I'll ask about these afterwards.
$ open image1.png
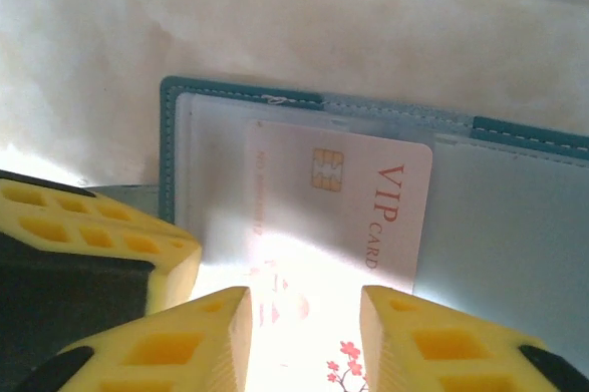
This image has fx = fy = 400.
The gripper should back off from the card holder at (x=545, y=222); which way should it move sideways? Left
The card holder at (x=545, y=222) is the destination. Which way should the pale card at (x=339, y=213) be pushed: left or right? Right
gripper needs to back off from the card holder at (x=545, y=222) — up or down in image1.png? Down
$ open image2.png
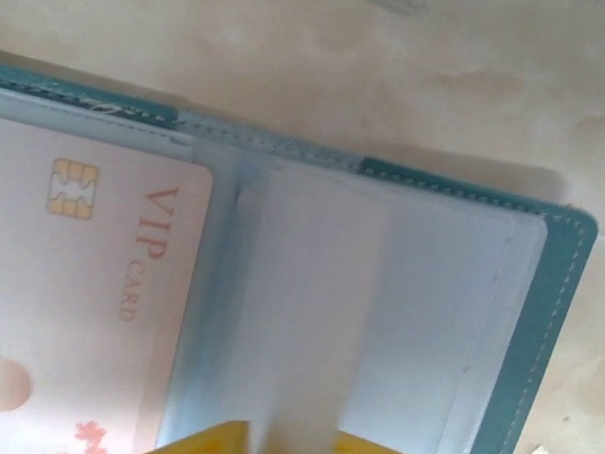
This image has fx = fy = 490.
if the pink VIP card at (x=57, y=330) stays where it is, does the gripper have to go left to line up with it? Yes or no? Yes
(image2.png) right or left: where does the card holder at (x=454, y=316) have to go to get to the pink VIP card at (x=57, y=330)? Left
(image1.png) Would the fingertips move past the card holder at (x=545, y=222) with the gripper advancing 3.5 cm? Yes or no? Yes
